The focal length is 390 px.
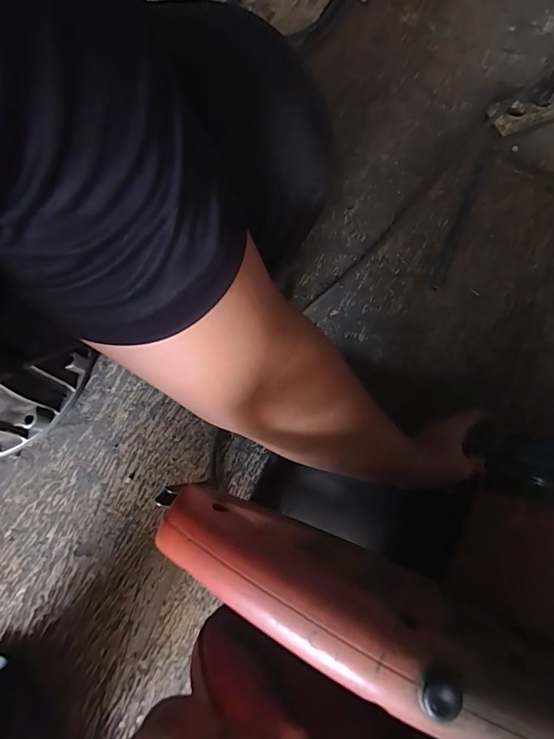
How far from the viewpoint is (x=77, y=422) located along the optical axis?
61.2cm

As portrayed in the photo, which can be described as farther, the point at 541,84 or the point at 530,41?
the point at 530,41

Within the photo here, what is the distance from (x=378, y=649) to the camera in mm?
154

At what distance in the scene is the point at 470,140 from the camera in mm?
661

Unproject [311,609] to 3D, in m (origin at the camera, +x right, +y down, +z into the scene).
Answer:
(0.015, 0.096, 0.164)

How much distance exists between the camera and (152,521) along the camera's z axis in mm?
570

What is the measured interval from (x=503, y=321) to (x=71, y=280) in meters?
0.612

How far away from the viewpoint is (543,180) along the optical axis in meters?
0.625

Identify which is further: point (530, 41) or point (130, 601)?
point (530, 41)

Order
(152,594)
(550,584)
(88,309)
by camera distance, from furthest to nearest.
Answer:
1. (152,594)
2. (550,584)
3. (88,309)

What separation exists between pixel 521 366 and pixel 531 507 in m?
0.389

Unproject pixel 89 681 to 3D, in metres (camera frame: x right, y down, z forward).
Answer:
(-0.231, 0.385, 0.529)

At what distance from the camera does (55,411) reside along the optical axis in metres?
0.606

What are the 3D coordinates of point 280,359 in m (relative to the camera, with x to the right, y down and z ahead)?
(0.003, -0.007, 0.254)

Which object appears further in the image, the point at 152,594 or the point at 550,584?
the point at 152,594

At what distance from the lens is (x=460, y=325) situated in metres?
0.590

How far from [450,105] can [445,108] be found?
1.0 centimetres

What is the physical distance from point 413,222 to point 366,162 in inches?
5.67

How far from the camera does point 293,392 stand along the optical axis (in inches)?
10.89

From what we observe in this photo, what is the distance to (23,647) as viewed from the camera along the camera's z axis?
54.4 centimetres

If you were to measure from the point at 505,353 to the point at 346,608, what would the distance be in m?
0.540

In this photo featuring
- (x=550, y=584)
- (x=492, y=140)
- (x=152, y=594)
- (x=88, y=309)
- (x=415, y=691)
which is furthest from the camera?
(x=492, y=140)

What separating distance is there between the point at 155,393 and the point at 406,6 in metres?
0.889
